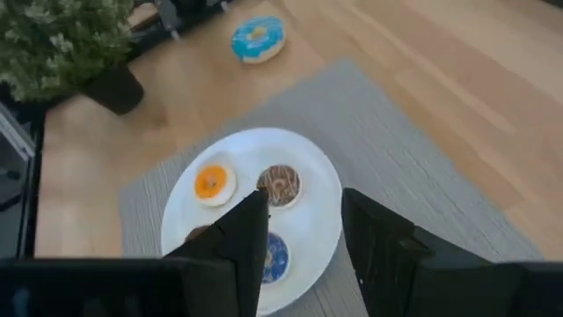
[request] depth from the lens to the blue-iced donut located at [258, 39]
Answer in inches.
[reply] 16.2 in
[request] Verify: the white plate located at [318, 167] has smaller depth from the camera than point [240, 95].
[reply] yes
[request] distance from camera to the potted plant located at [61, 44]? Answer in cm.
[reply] 32.0 cm
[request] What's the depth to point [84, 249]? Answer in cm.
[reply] 35.6 cm
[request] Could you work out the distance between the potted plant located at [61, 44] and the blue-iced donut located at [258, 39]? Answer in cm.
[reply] 23.9 cm
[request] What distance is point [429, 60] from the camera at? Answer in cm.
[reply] 33.8 cm
